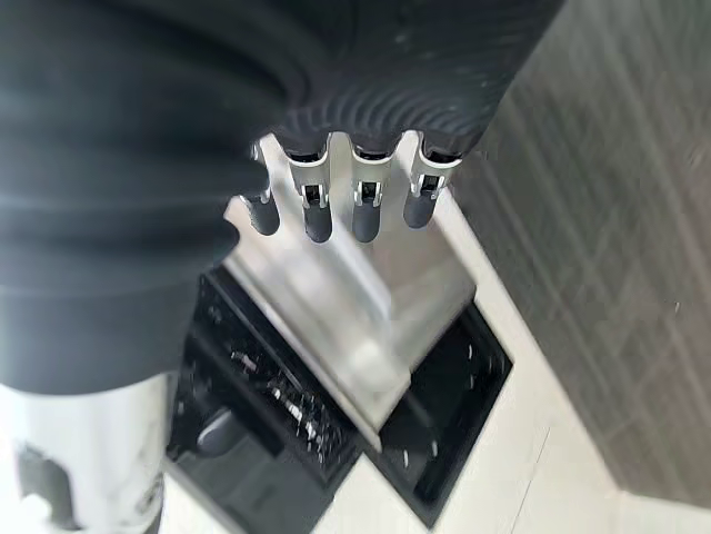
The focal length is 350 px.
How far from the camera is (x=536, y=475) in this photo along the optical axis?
76.3 centimetres

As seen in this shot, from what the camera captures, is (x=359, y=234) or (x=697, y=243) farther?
(x=697, y=243)

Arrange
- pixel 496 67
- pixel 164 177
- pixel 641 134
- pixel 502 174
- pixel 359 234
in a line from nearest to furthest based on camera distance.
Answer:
pixel 164 177
pixel 496 67
pixel 359 234
pixel 641 134
pixel 502 174

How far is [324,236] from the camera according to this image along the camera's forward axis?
17.3 centimetres

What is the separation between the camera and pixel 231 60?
4.9cm

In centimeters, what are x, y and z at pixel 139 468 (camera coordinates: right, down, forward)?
(-3.6, 3.3, 6.3)

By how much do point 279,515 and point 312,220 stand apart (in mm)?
382

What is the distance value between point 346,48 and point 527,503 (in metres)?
0.920

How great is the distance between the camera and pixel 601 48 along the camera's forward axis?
0.524 m

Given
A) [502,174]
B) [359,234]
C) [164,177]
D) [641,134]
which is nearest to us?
[164,177]

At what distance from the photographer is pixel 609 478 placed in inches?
38.19

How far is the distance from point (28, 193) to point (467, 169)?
821mm

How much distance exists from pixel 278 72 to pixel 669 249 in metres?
0.837

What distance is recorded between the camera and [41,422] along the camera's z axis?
0.174ft

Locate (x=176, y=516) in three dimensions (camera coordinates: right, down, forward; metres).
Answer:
(-0.159, 0.226, 0.342)

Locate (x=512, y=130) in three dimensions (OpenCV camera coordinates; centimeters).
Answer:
(32.9, -29.1, 66.4)

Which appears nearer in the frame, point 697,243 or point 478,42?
point 478,42

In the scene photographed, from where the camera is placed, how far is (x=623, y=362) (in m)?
0.826

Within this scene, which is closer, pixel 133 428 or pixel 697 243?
pixel 133 428

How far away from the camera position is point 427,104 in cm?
7.7

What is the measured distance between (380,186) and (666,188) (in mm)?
694

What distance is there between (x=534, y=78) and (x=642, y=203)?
288 mm

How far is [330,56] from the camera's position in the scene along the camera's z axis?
6.1 centimetres
